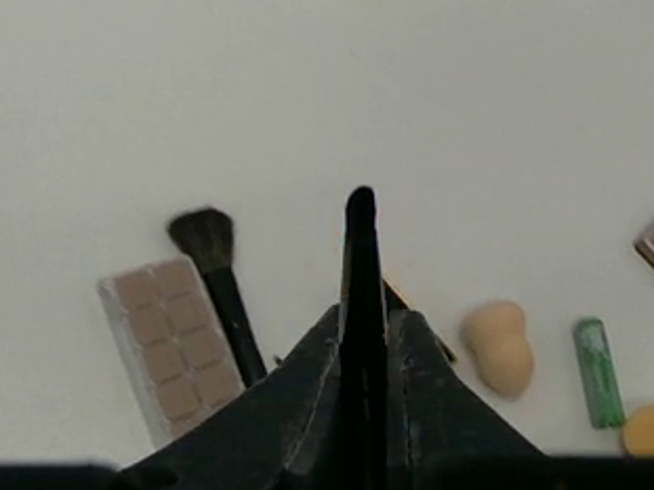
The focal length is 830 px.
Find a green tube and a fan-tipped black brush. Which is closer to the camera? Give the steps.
Green tube: pixel (591, 339), depth ≈ 51.5 cm
Fan-tipped black brush: pixel (202, 234), depth ≈ 46.1 cm
Depths: 46.1 < 51.5
Closer to the camera: fan-tipped black brush
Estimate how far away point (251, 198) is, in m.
0.49
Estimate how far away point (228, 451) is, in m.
0.08
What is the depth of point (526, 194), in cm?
56.7
